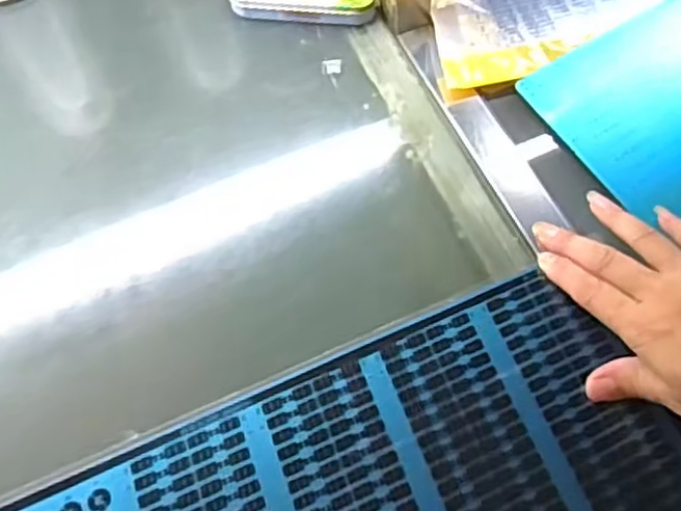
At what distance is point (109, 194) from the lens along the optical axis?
0.490 meters

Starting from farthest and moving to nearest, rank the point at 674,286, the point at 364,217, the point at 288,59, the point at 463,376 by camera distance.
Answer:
the point at 288,59 > the point at 364,217 > the point at 463,376 > the point at 674,286

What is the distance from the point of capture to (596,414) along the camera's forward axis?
412 millimetres

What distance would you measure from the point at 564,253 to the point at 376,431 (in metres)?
0.147

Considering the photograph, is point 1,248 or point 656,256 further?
point 1,248

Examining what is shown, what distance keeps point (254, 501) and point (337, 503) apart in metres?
0.041

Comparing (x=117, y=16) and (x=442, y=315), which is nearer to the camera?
(x=442, y=315)

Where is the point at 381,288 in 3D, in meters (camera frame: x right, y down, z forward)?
(0.028, 0.018, 0.459)

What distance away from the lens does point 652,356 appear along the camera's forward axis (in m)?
0.375

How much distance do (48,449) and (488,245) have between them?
0.862ft

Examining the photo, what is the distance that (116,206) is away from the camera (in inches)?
19.21

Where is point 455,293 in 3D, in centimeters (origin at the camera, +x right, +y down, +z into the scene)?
(7.1, 2.1, 44.7)

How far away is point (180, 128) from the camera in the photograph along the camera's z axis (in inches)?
20.06

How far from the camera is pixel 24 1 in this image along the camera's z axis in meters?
0.577

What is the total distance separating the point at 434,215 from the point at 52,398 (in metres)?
0.232

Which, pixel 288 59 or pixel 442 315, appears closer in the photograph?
pixel 442 315

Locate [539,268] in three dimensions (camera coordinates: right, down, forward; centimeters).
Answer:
(12.3, 0.7, 44.6)

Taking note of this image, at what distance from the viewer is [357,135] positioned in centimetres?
50.3

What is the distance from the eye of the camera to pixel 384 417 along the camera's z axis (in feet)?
1.377

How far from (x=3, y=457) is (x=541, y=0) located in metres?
0.445

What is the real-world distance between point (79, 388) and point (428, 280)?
198 millimetres

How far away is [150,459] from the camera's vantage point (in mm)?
421

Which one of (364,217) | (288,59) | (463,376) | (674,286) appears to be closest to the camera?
(674,286)
